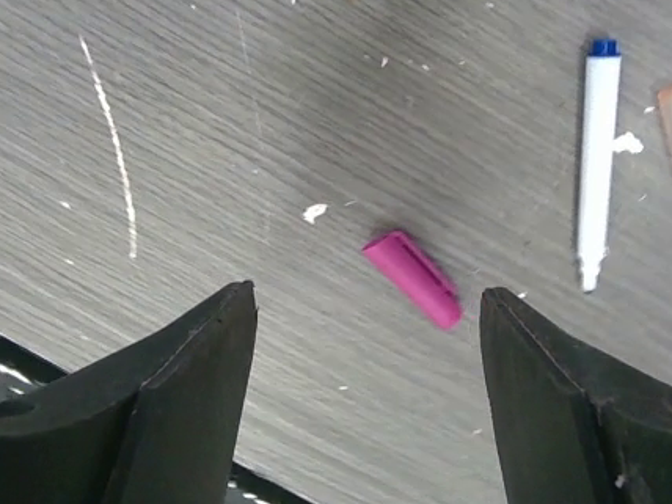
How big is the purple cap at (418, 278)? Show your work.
Real span ≈ 4.1 cm
Edge pixels: (379, 239), (459, 319)
Span in pixels = sqrt((459 - 379)^2 + (319 - 239)^2) = 113 px
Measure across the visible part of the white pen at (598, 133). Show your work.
Real span ≈ 8.4 cm
Edge pixels: (587, 291), (605, 39)
Span in pixels = sqrt((605 - 587)^2 + (291 - 39)^2) = 253 px
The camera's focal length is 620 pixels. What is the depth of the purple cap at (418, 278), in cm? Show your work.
Distance from the camera = focal length * real span / span in pixels = 620 * 4.1 / 113 = 22.5 cm
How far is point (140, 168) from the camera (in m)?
0.219
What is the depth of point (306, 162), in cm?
21.3
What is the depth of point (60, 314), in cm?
24.2
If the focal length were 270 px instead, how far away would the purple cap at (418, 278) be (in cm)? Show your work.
Distance from the camera = focal length * real span / span in pixels = 270 * 4.1 / 113 = 9.8 cm
